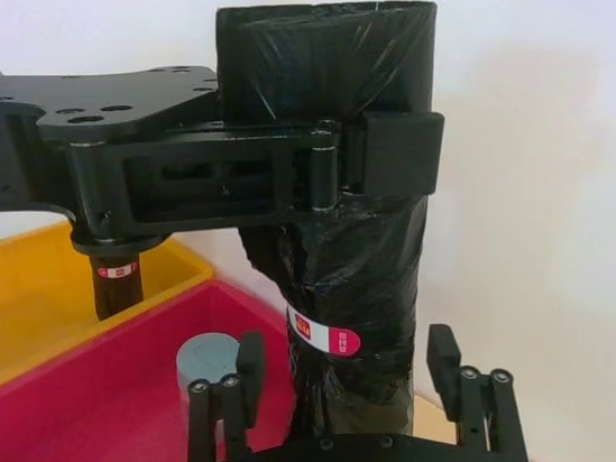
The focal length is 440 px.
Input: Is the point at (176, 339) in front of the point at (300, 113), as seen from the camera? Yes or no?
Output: No.
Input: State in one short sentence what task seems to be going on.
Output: A robot seems to be handling a shiny black roll near some colored bins, perhaps to move or sort it.
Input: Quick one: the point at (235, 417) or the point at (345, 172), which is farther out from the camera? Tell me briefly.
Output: The more distant is the point at (235, 417).
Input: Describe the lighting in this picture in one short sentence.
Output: The scene is brightly lit, with a pale, washed-out wall in the background.
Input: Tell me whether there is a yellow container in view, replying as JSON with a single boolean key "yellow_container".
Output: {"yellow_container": true}
